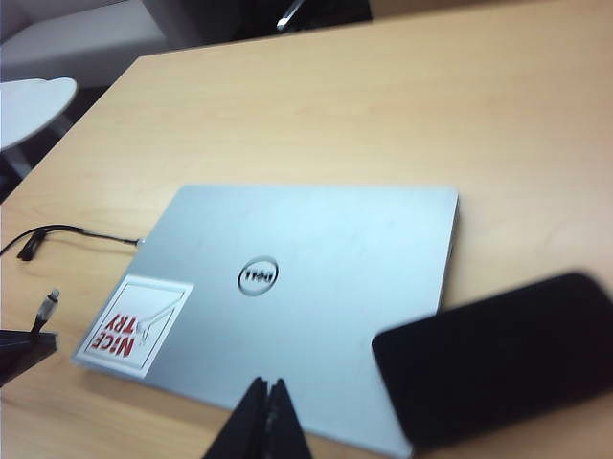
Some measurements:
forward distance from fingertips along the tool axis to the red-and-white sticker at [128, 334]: 22.6 cm.
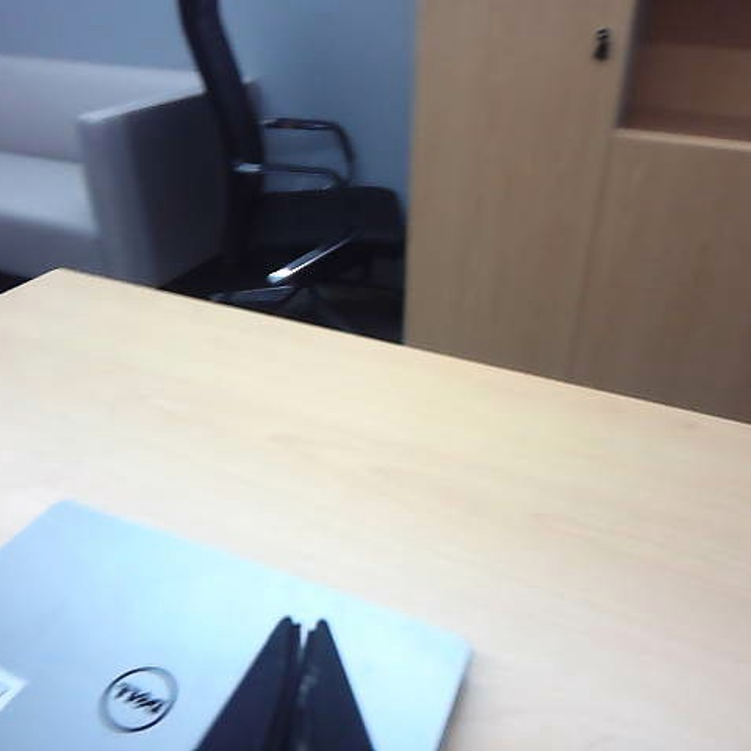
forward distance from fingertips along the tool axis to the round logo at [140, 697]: 18.2 cm.
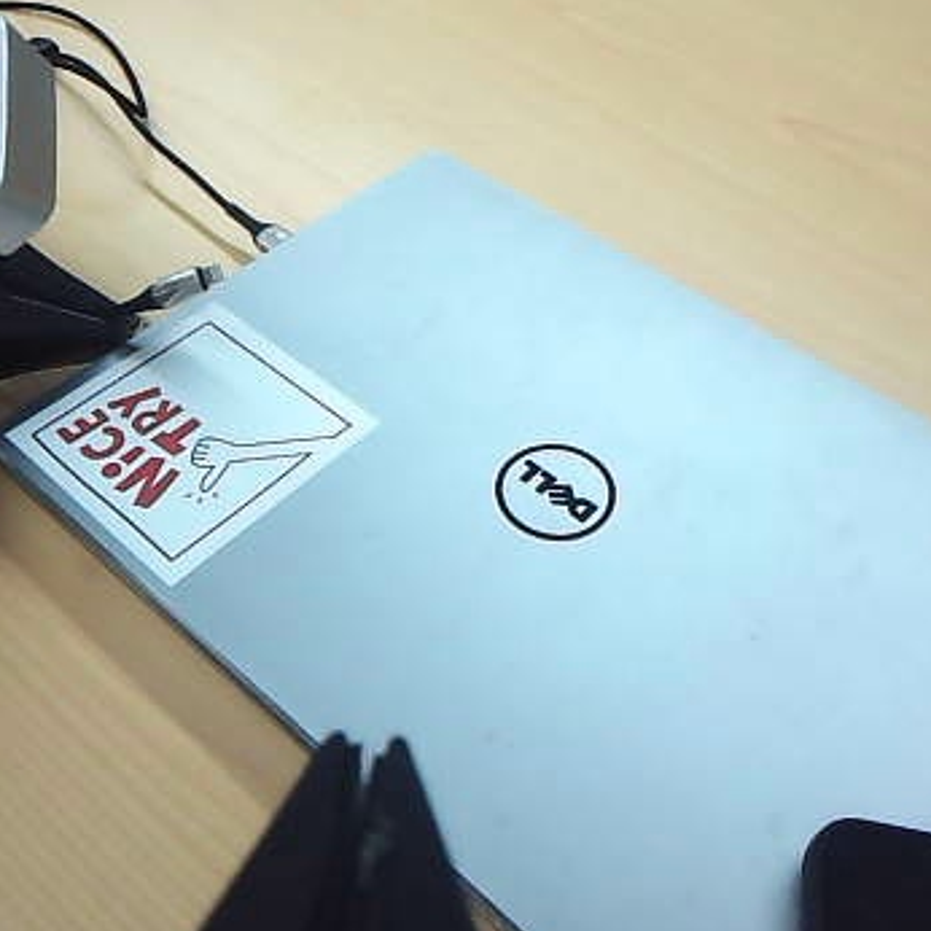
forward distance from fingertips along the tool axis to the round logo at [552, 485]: 25.7 cm.
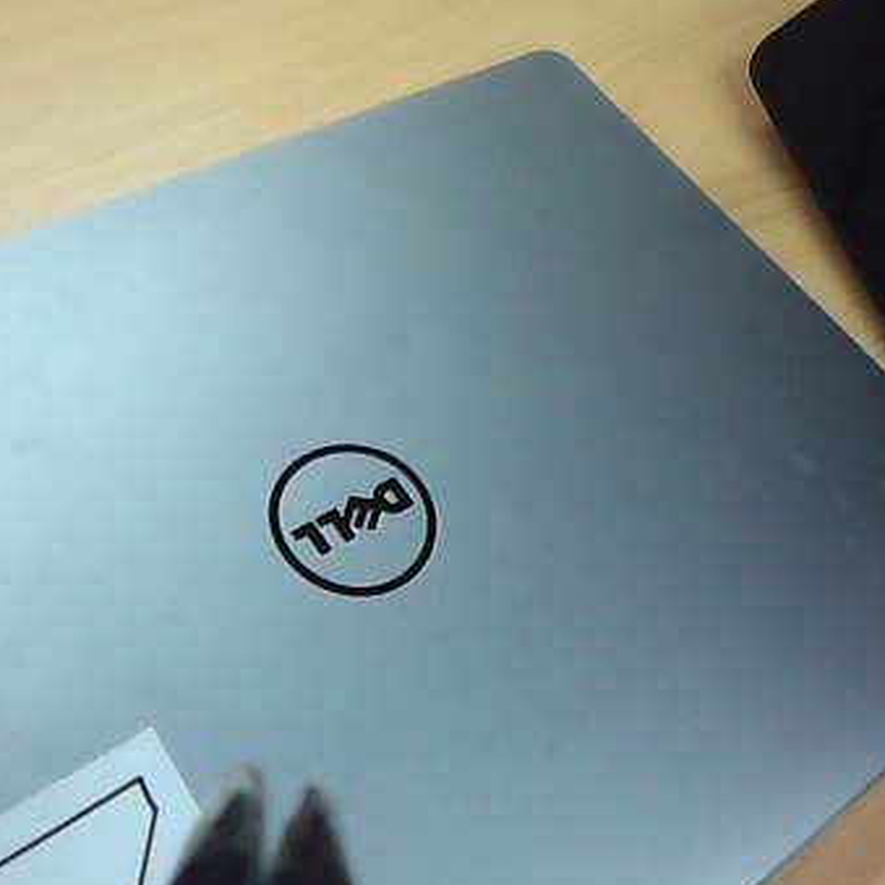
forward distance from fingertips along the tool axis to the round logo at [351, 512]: 16.3 cm.
